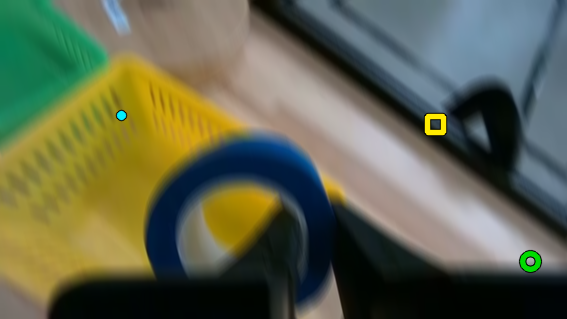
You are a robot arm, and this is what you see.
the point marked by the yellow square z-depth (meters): 0.259
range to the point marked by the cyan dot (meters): 0.174
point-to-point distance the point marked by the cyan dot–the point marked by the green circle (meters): 0.340
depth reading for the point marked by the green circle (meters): 0.246
